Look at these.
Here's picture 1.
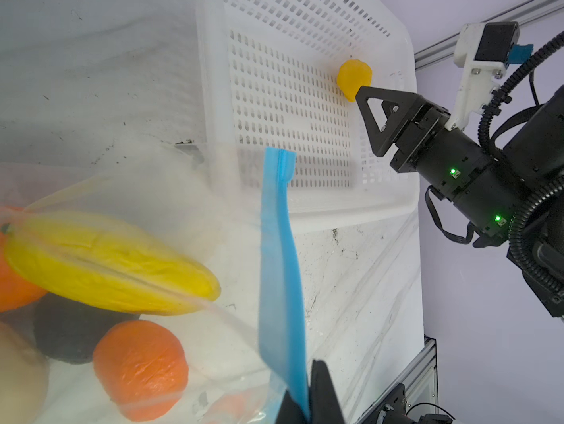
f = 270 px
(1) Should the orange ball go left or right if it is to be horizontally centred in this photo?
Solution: Right
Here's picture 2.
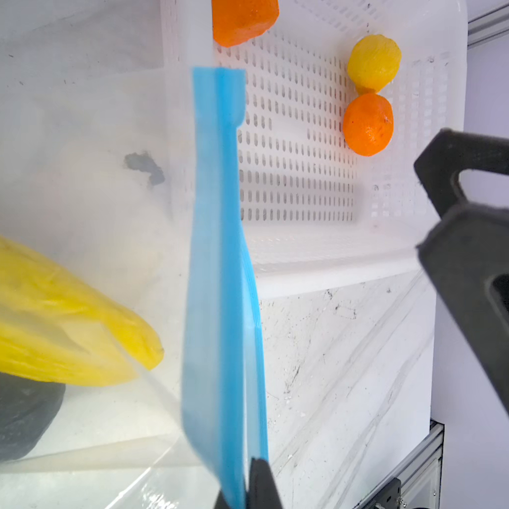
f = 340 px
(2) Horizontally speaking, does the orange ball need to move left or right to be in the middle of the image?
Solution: Left
